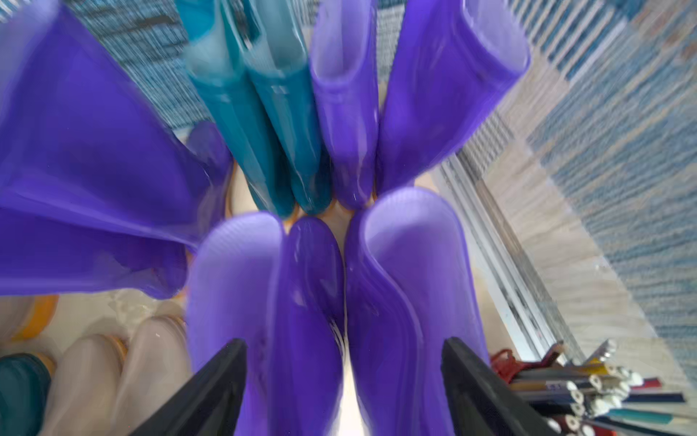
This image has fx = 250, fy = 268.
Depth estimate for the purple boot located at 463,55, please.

18.3 centimetres

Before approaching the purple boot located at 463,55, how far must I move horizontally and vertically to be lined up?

Right: 8.7 centimetres, then up: 10.6 centimetres

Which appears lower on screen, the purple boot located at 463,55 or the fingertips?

The fingertips

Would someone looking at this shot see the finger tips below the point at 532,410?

No

